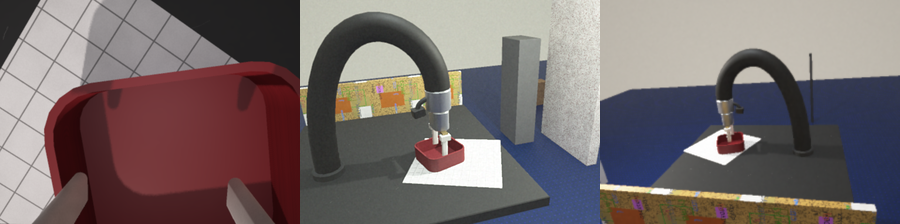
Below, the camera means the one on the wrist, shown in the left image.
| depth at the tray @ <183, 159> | 16.0 centimetres |
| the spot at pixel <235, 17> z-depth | 15.2 centimetres |
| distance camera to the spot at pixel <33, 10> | 15.6 centimetres |
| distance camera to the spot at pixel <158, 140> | 15.9 centimetres |
